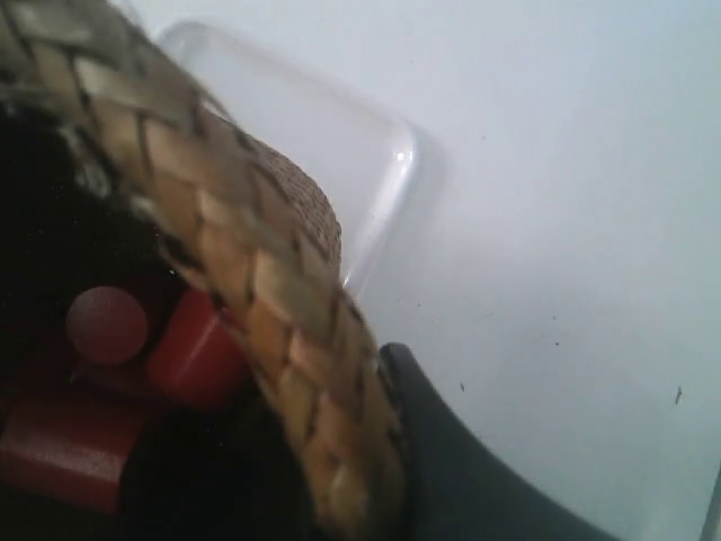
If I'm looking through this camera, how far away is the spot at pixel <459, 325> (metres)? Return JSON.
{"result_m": 0.389}
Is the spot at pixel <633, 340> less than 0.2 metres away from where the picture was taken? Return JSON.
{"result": false}
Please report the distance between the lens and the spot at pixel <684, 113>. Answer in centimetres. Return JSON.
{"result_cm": 43.9}
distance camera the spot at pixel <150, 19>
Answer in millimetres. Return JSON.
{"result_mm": 377}
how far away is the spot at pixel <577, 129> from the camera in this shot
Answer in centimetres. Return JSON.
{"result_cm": 42.2}
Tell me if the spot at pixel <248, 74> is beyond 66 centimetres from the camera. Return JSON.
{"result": false}
